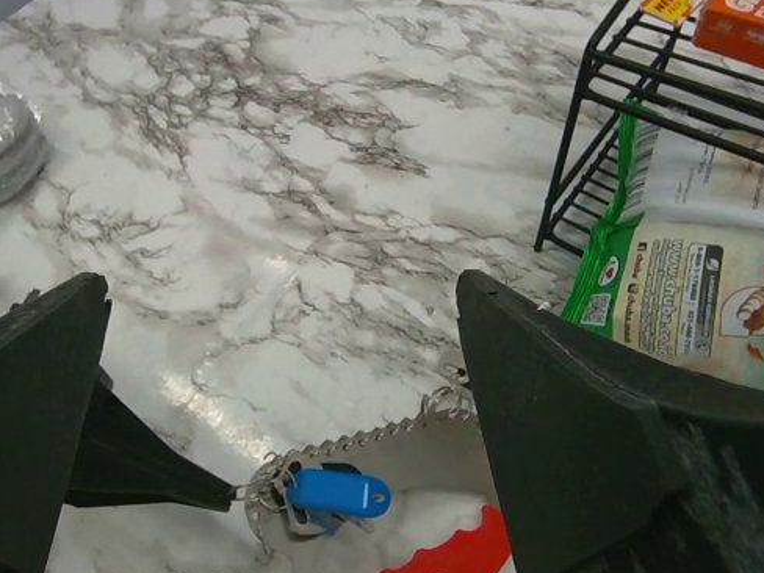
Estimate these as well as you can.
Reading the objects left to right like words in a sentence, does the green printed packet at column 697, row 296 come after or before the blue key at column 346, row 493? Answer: after
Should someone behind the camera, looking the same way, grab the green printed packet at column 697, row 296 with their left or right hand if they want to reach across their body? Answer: left
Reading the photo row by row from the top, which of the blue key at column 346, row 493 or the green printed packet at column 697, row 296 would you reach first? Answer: the green printed packet
